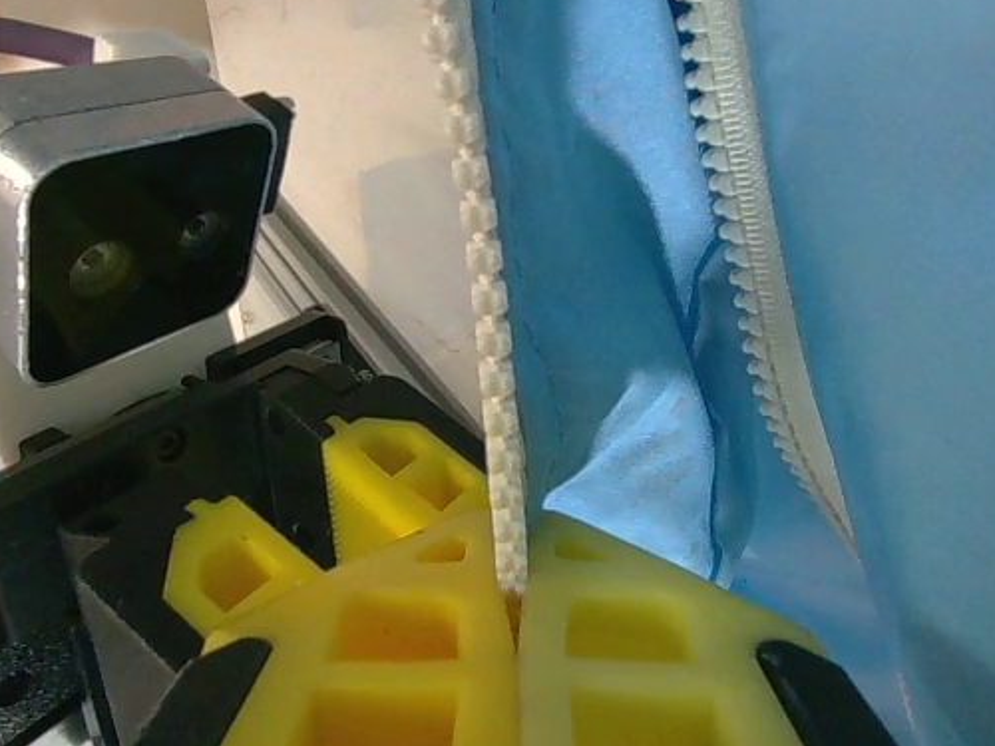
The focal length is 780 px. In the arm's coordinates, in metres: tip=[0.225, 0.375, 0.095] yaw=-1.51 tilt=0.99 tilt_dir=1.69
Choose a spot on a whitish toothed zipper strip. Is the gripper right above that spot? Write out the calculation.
Whitish toothed zipper strip: pixel (462, 94)
Spot straight below the gripper: (822, 392)
Offset right in the image: about -0.006 m
Offset up in the image: about 0.055 m
Image right, in the arm's axes = (cos(yaw), sin(yaw)) = (cos(-1.51), sin(-1.51)) = (0.061, -0.998)
Image up, in the arm's axes = (-sin(yaw), cos(yaw)) = (0.998, 0.061)
Move = offset right * image right + offset up * image up = -0.006 * (0.061, -0.998) + 0.055 * (0.998, 0.061) = (0.055, 0.009) m
Goal = tip + move = (0.225, 0.375) + (0.055, 0.009) = (0.280, 0.384) m
Length of the move = sqrt(0.055^2 + 0.009^2) = 0.056 m
Lined up (within 0.02 m)? 0.056 >= 0.02, so no
